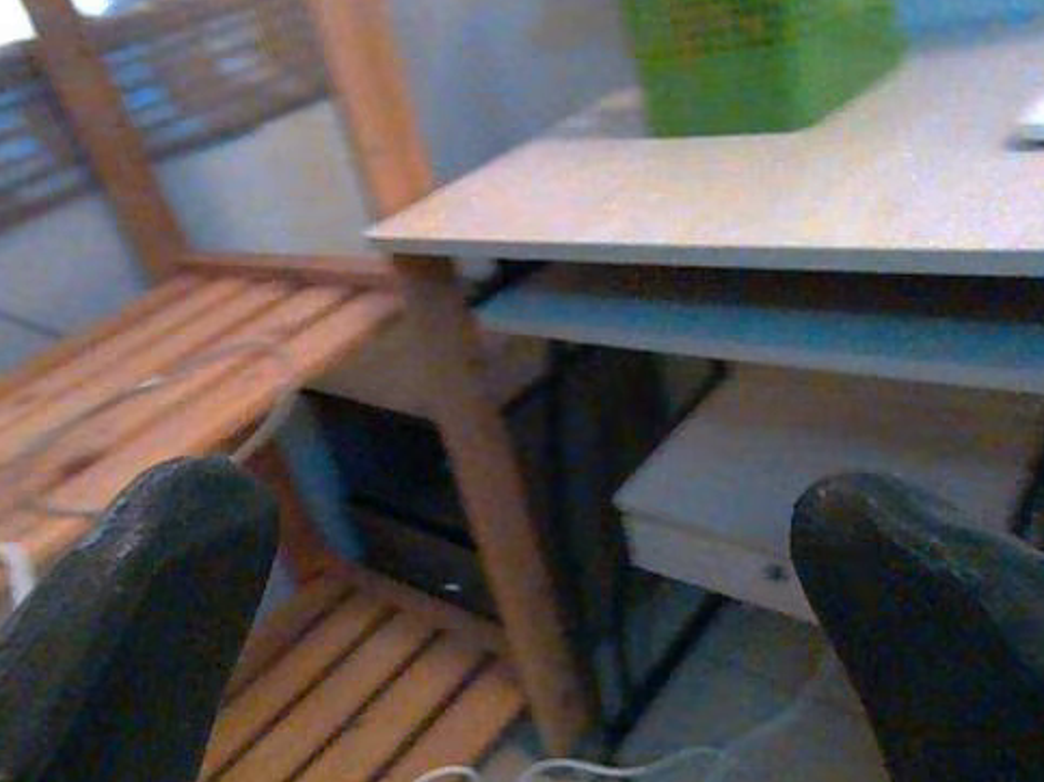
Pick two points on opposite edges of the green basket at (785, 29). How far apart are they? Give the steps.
Real size ≈ 17.7 cm
Endpoints: (639, 64), (891, 5)
Apparent size = √((891 − 639)² + (64 − 5)²) = 259 px
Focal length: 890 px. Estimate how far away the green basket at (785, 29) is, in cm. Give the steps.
Depth = focal length × real size ÷ apparent size = 890 × 17.7 ÷ 259 = 60.8 cm
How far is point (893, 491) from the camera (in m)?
0.091
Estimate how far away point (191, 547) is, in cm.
7.9
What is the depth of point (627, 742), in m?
1.023
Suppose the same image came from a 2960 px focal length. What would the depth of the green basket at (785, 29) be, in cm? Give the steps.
Depth = focal length × real size ÷ apparent size = 2960 × 17.7 ÷ 259 = 202.3 cm
